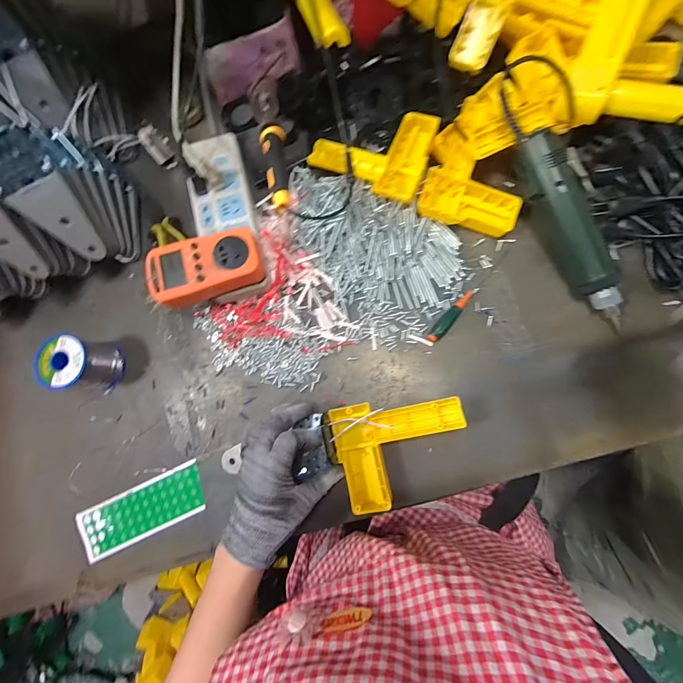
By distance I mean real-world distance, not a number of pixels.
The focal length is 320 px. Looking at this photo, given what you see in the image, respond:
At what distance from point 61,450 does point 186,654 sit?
1.075 ft

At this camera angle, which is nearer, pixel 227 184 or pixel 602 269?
pixel 602 269

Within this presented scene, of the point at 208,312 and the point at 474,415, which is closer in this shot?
the point at 474,415

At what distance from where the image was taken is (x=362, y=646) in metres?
0.215

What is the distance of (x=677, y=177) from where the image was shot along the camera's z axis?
35.0 cm

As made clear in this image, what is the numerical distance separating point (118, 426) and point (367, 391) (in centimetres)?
33.6

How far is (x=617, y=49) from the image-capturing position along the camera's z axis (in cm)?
33.7

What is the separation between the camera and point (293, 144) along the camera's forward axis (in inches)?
18.01

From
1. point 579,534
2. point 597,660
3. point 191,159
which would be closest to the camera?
point 597,660

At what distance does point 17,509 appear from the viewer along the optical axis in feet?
1.482

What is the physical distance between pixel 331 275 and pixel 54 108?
1.288 ft

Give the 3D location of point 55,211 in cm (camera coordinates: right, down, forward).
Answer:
(-31.9, -14.5, 35.8)

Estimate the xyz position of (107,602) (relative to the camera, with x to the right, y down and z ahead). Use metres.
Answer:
(-0.910, 1.015, 1.245)

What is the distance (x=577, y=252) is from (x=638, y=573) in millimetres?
756

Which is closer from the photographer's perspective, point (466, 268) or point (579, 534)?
point (466, 268)

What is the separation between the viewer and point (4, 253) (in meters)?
0.400

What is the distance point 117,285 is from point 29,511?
33.4 centimetres

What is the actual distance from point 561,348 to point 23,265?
669 mm

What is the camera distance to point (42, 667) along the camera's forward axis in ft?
3.891

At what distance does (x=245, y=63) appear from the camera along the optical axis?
42.5 centimetres

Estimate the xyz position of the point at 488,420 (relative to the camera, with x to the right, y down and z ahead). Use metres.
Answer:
(0.174, 0.094, 0.381)

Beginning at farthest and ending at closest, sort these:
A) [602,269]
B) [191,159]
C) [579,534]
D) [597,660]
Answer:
[579,534]
[191,159]
[602,269]
[597,660]

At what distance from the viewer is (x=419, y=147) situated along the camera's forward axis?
42.0 cm
